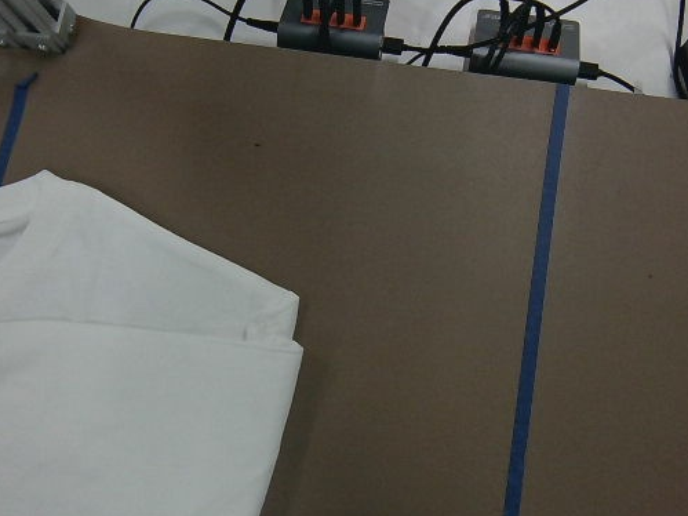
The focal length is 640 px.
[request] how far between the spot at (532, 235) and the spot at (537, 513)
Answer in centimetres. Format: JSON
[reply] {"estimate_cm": 18.6}
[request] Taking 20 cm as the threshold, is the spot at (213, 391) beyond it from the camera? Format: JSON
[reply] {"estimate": true}
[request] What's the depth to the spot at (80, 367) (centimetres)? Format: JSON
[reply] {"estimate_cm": 44.4}
